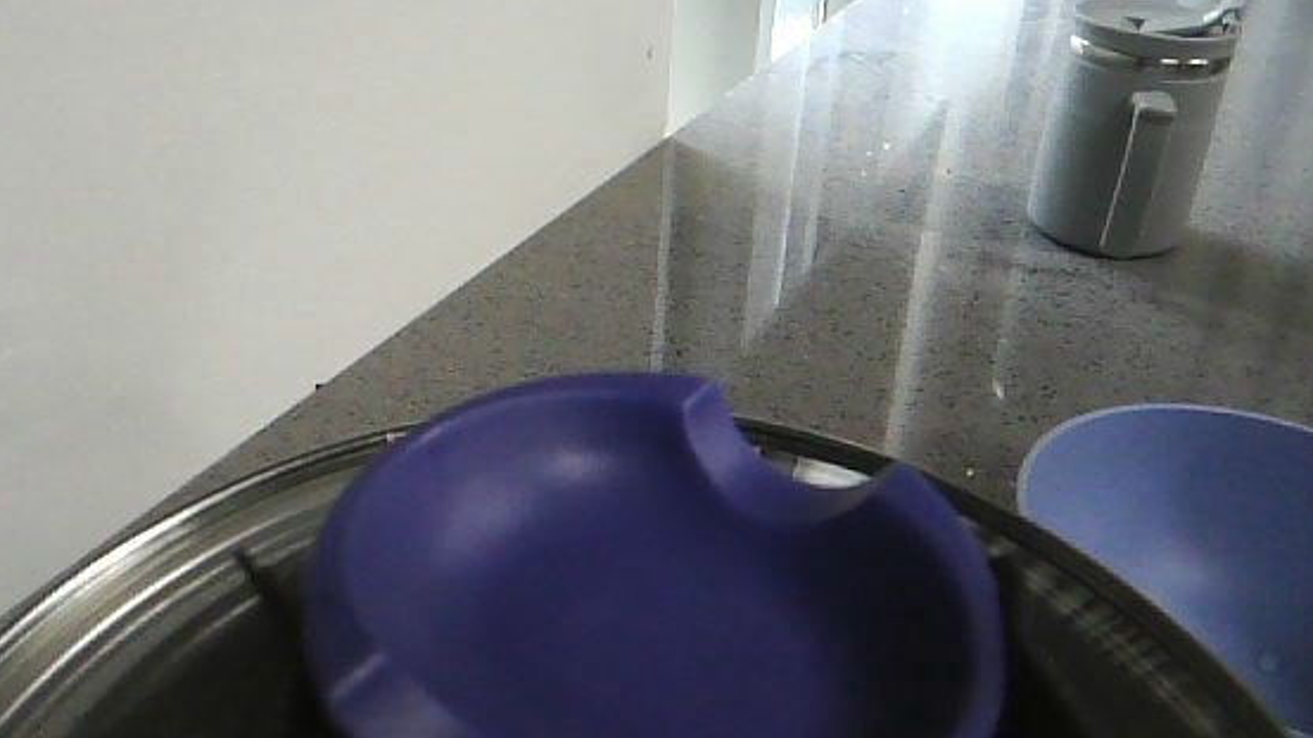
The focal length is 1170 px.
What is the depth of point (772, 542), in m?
0.118
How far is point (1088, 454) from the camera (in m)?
0.385
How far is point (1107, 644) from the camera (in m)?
0.093
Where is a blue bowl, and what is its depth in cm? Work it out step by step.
Position in the image: (644, 660)
Edge pixels: (307, 634), (1000, 634)
Apparent size = 1000 - 307 = 693 px
True size: about 5.9 cm
Distance from the camera = focal length * true size / apparent size = 1170 * 5.9 / 693 = 10.0 cm
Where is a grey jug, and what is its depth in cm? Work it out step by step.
Position in the image: (1145, 77)
Edge pixels: (1097, 252), (1162, 4)
Apparent size = sqrt((1162 - 1097)^2 + (252 - 4)^2) = 256 px
True size: about 13.8 cm
Distance from the camera = focal length * true size / apparent size = 1170 * 13.8 / 256 = 63.1 cm
